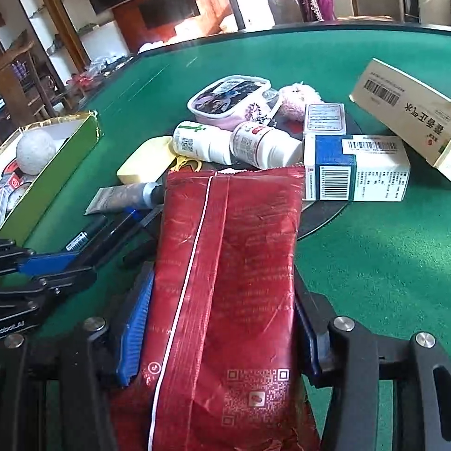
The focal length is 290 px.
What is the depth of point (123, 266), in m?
0.220
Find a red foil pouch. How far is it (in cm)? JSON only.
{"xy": [216, 404], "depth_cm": 6.9}
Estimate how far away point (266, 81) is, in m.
0.262
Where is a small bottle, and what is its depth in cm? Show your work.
Pixel: (208, 143)
Opposite edges: (199, 159), (207, 125)
Size in the image = √((207 - 199)² + (159 - 125)²) = 35 px
True size ≈ 3.2 cm
Depth = focal length · true size / size in the image = 290 · 3.2 / 35 = 26.5 cm
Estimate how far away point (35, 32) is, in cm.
221.2
